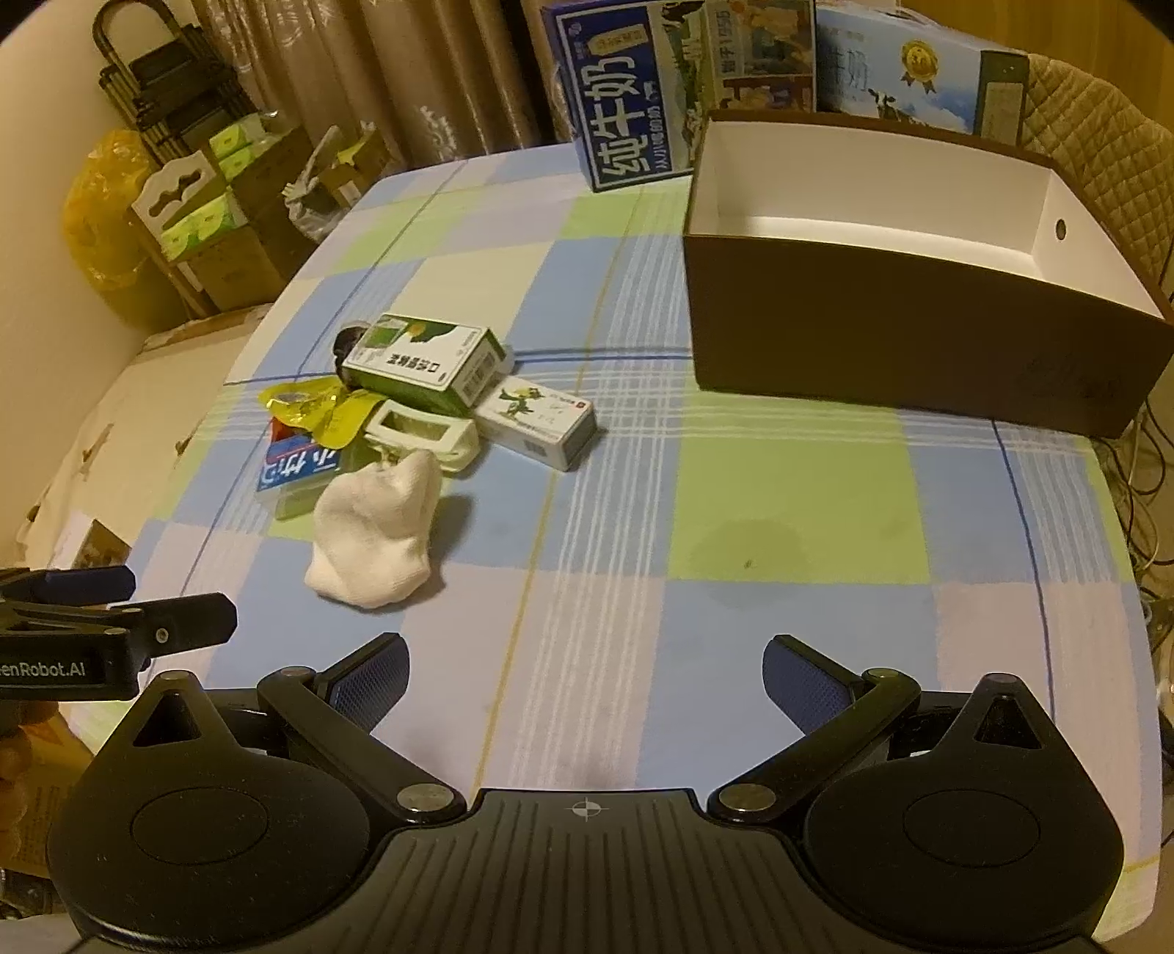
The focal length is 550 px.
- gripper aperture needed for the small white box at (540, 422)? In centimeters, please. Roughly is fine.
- 5 centimeters
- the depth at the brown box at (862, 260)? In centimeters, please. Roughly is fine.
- 24 centimeters
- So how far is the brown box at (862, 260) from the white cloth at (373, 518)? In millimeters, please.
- 298 millimeters
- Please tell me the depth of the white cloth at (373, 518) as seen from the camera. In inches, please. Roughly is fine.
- 11 inches
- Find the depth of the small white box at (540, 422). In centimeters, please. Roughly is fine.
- 34 centimeters
